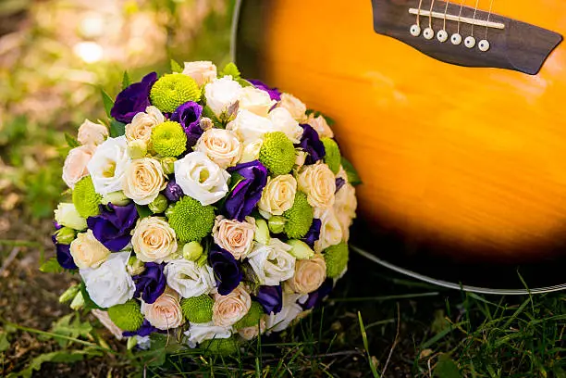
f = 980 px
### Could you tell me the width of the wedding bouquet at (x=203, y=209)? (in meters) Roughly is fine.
0.22 meters

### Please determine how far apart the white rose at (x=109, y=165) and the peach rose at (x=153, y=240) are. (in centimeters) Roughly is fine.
6 centimeters

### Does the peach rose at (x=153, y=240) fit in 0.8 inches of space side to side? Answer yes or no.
no

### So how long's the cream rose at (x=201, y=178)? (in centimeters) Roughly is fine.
4 centimeters

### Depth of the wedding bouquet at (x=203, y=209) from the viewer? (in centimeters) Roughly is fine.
70 centimeters

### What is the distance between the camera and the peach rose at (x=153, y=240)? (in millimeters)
696 millimeters

